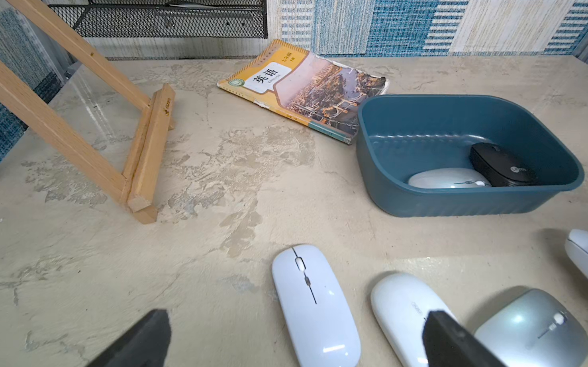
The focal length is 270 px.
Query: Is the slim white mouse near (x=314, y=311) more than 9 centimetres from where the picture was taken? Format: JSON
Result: {"result": true}
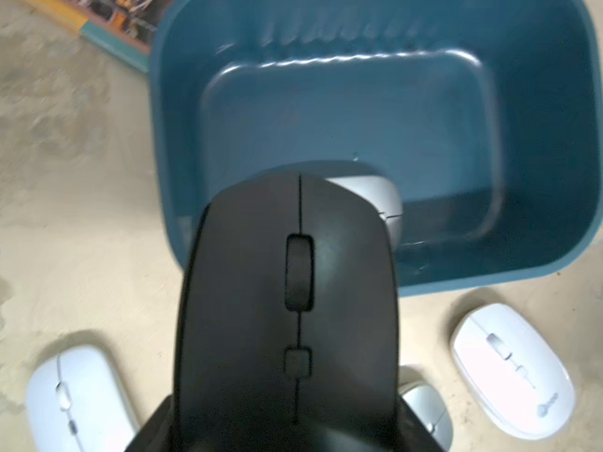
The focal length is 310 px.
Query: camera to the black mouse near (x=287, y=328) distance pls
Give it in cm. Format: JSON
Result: {"result_cm": 7.0}
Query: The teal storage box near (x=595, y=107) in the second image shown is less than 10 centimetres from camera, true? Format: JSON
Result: {"result": false}
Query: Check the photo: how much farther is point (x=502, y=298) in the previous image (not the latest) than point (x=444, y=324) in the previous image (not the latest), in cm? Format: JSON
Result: {"result_cm": 16.9}
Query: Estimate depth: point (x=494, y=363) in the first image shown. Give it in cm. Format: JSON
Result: {"result_cm": 7.2}
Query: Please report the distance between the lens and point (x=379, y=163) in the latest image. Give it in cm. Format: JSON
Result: {"result_cm": 22.4}
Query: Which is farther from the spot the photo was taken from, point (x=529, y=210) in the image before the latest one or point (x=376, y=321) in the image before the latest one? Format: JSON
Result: {"result": "point (x=529, y=210) in the image before the latest one"}
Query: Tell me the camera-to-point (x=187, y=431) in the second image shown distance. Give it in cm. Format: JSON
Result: {"result_cm": 6.6}
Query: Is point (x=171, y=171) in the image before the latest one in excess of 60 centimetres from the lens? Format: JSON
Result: {"result": false}
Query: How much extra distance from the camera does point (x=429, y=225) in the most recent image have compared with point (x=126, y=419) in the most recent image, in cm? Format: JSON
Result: {"result_cm": 4.5}
